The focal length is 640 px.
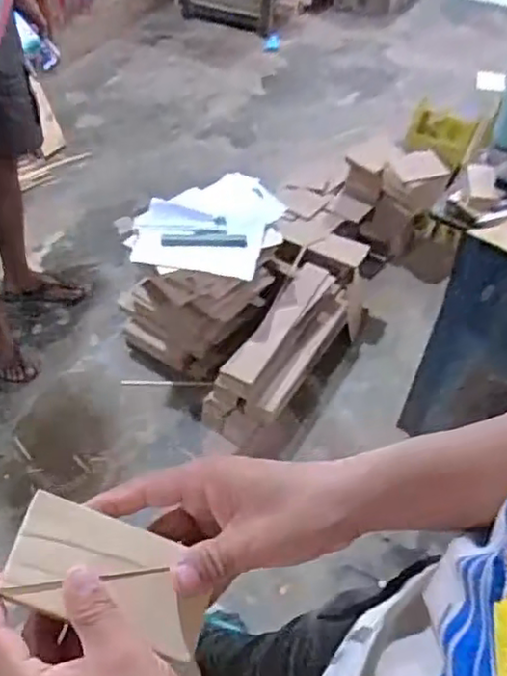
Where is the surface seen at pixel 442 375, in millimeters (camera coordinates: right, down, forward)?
(387, 92, 1466)

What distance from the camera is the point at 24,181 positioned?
7.914ft

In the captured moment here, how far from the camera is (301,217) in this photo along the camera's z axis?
1966mm

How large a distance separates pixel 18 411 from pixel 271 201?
89.4 cm

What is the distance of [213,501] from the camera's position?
37.7 cm

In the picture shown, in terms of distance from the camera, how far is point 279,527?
362 millimetres

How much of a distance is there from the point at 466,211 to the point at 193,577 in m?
0.887

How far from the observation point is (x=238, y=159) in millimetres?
2695

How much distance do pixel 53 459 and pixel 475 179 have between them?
115.1cm

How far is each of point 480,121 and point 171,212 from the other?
109.2 cm

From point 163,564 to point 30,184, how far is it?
2.325 m

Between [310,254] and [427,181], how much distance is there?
372 mm

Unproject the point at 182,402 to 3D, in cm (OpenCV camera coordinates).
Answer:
(-20.0, 18.1, 172.0)

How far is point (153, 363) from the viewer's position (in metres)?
1.855

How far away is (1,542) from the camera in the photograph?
4.622 ft

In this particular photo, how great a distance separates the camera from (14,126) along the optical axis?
167.2 centimetres

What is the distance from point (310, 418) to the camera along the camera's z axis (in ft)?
5.893

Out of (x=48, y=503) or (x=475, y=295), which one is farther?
(x=475, y=295)

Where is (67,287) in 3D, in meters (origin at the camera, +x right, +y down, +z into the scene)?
(-0.619, -0.159, 2.076)
